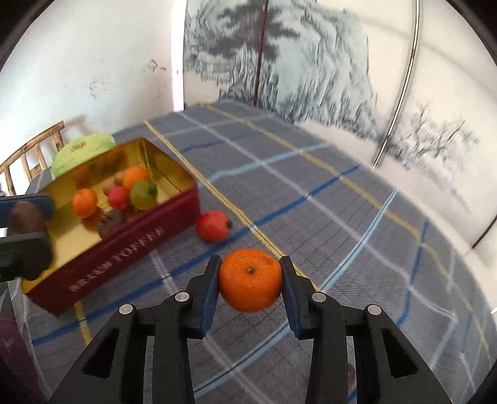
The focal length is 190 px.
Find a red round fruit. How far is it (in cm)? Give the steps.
Position in the image: (214, 225)
Endpoints: (198, 219), (228, 232)
Size in the image = sqrt((228 - 198)^2 + (232 - 219)^2) = 33 px
Real size: about 3.4 cm
Depth = focal length * real size / size in the image = 190 * 3.4 / 33 = 19.6 cm
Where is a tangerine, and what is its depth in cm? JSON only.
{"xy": [251, 275], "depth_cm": 9.7}
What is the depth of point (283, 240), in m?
0.213
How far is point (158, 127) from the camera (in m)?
0.414
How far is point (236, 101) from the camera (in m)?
0.643
